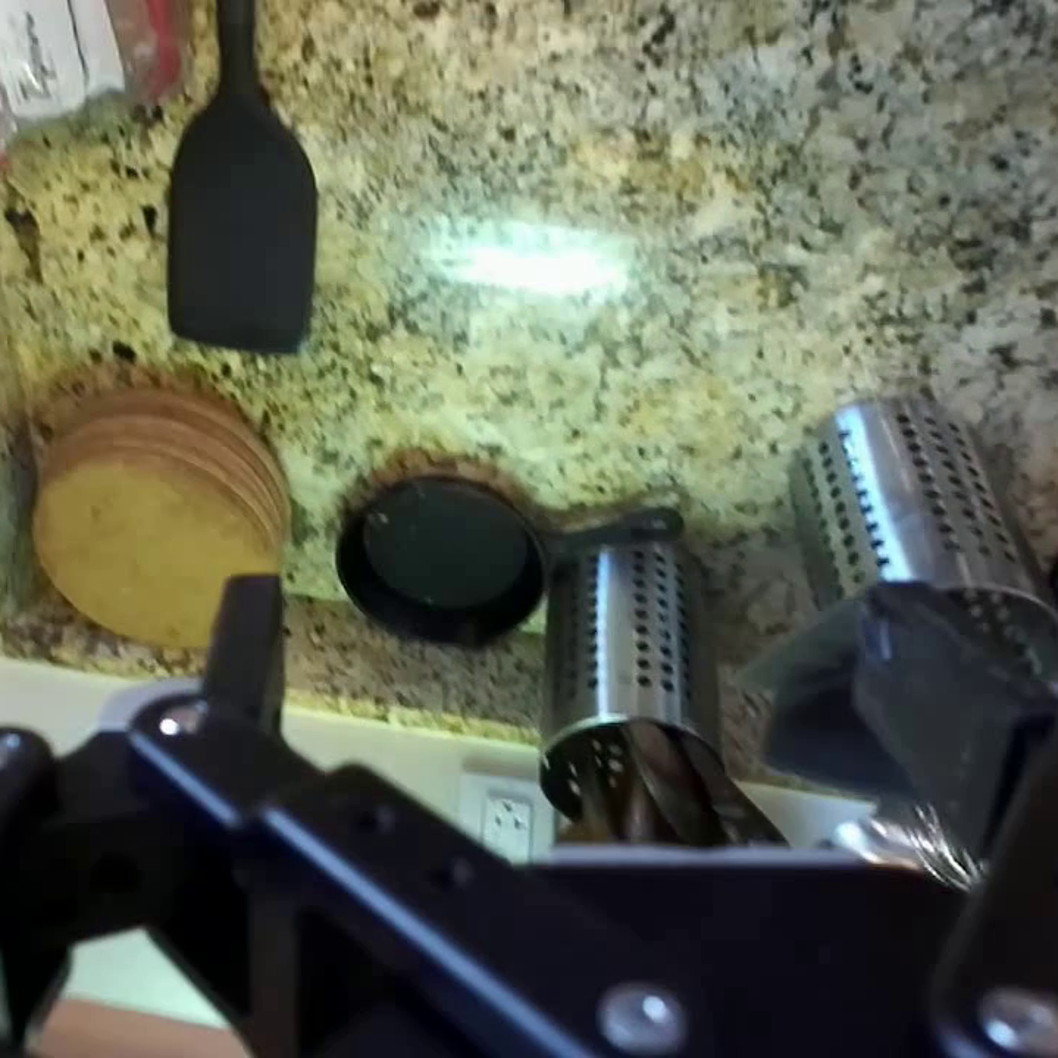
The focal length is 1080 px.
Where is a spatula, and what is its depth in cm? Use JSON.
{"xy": [240, 227], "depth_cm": 68.6}
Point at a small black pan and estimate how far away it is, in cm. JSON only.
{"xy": [445, 559], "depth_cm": 83.3}
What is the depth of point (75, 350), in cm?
78.0
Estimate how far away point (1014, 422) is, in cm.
70.0
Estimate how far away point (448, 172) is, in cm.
65.2
